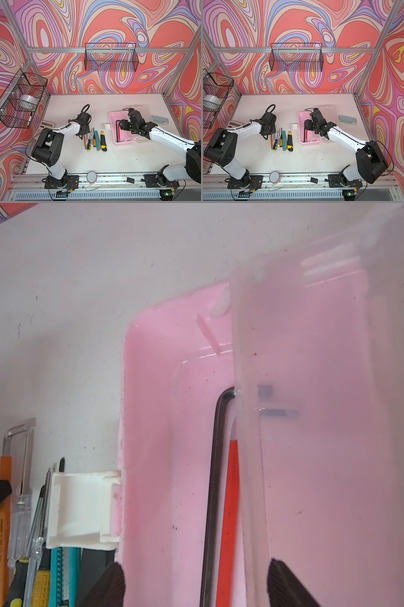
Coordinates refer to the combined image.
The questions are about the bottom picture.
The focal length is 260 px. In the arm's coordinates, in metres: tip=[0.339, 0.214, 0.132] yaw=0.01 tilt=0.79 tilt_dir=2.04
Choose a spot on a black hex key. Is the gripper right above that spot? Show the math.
Black hex key: pixel (212, 498)
Spot straight below the gripper: (251, 531)
Error right in the image ~ -0.030 m
Error up in the image ~ 0.023 m
Image right, in the arm's axes = (cos(yaw), sin(yaw)) = (cos(0.01), sin(0.01)) = (1.000, 0.010)
Image up, in the arm's axes = (-sin(yaw), cos(yaw)) = (-0.010, 1.000)
Move = error right * image right + error up * image up = -0.030 * (1.000, 0.010) + 0.023 * (-0.010, 1.000) = (-0.030, 0.023) m
New position = tip + move = (0.339, 0.214) + (-0.030, 0.023) = (0.309, 0.237) m
Distance to move = sqrt((-0.030)**2 + 0.023**2) = 0.038 m
Lined up (within 0.02 m)? 0.038 >= 0.02, so no
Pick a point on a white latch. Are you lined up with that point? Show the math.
White latch: pixel (81, 507)
Spot straight below the gripper: (251, 531)
Error right in the image ~ -0.108 m
Error up in the image ~ 0.018 m
Image right, in the arm's axes = (cos(yaw), sin(yaw)) = (cos(0.01), sin(0.01)) = (1.000, 0.010)
Image up, in the arm's axes = (-sin(yaw), cos(yaw)) = (-0.010, 1.000)
Move = error right * image right + error up * image up = -0.108 * (1.000, 0.010) + 0.018 * (-0.010, 1.000) = (-0.108, 0.017) m
New position = tip + move = (0.339, 0.214) + (-0.108, 0.017) = (0.231, 0.231) m
Distance to move = sqrt((-0.108)**2 + 0.017**2) = 0.109 m
Lined up (within 0.02 m)? 0.109 >= 0.02, so no
